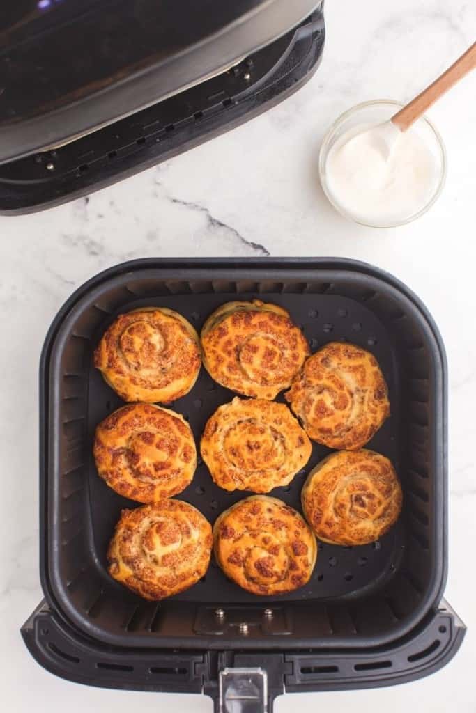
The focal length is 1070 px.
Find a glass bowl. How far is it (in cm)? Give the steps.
Pixel: (376, 118)
Endpoints: (330, 126), (443, 184)
Span in the image = √((443 − 330)² + (184 − 126)²) = 127 px
Actual span ≈ 8.0 cm
Depth = focal length × actual span ÷ span in the image = 1070 × 8.0 ÷ 127 = 67.4 cm
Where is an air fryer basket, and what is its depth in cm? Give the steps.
Pixel: (342, 576)
Endpoints: (53, 326), (459, 640)
Span in the image = √((459 − 53)² + (640 − 326)²) = 513 px
Actual span ≈ 31.7 cm
Depth = focal length × actual span ÷ span in the image = 1070 × 31.7 ÷ 513 = 66.1 cm
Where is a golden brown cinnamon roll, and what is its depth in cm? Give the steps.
Pixel: (254, 445)
Endpoints: (200, 445), (311, 448)
Span in the image = √((311 − 200)² + (448 − 445)²) = 111 px
Actual span ≈ 7.1 cm
Depth = focal length × actual span ÷ span in the image = 1070 × 7.1 ÷ 111 = 68.4 cm
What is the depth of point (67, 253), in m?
0.697
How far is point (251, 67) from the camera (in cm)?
62.8
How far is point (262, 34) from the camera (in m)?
0.508
